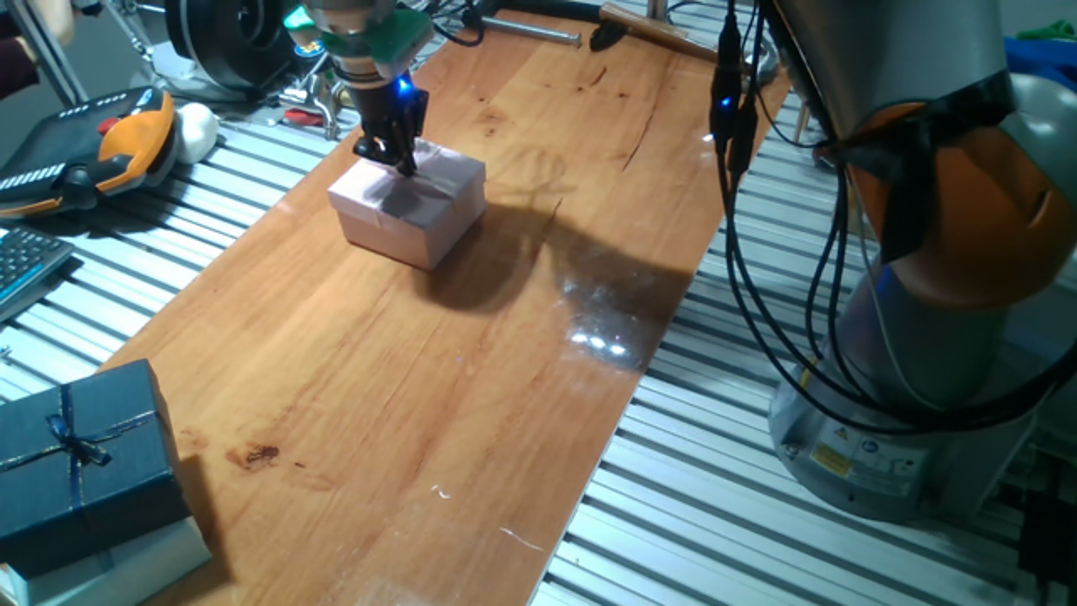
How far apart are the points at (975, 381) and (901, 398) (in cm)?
6.0
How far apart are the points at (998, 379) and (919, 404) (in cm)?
7.0
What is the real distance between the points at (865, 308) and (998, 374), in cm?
11.9
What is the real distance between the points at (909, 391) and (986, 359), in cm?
6.7
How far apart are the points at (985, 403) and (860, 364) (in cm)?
10.8
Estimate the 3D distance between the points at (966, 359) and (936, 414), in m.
0.055
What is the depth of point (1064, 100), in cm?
53.7
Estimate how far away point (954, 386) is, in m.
0.652
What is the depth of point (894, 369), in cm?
66.2
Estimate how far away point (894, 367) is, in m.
0.662
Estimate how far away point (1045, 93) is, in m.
0.540
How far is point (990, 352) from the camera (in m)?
0.650
